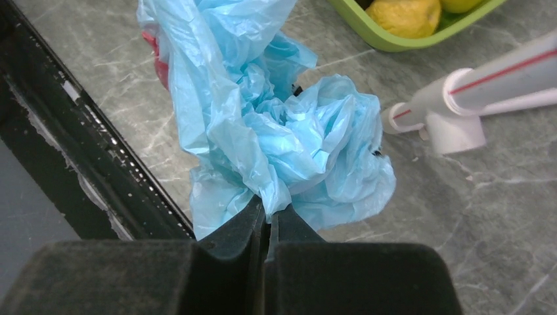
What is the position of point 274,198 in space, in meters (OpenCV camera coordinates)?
(-0.003, 0.016, 0.109)

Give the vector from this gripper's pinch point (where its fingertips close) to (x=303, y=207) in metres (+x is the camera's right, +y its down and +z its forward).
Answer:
(0.016, 0.008, 0.001)

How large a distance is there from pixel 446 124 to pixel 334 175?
12.1 cm

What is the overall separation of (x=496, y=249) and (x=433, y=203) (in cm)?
10.0

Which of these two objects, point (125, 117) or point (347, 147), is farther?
point (125, 117)

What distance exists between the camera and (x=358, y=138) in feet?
0.50

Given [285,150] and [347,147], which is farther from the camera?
[347,147]

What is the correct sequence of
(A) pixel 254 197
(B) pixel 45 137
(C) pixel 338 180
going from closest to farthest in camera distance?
(A) pixel 254 197 → (C) pixel 338 180 → (B) pixel 45 137

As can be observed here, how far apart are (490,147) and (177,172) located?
1.357 feet

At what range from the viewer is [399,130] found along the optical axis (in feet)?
1.07

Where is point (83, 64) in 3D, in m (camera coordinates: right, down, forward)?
(-0.276, -0.126, 0.388)

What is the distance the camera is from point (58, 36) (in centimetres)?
39.0

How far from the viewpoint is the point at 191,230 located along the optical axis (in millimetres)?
376

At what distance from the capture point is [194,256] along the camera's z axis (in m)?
0.03

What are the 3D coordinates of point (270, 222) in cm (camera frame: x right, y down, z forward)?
(-0.4, 2.2, 9.7)

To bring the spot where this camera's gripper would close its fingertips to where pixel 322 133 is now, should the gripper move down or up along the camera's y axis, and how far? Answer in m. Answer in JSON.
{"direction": "up", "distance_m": 0.029}

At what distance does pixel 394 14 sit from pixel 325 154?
0.26 metres

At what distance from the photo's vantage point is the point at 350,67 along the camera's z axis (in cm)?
37.8

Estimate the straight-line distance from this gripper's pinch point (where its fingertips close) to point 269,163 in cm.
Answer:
3.7

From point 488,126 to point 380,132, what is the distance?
29.6 centimetres

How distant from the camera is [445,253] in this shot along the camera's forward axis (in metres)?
0.36

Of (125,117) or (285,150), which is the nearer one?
(285,150)

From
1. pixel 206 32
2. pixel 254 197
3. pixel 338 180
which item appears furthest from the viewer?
pixel 338 180

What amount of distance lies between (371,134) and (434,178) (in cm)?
26.0

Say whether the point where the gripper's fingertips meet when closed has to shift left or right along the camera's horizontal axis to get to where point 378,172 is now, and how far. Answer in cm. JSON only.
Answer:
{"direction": "right", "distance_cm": 6.0}

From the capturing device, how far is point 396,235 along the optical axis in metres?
0.37

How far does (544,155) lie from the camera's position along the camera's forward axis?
1.203 ft
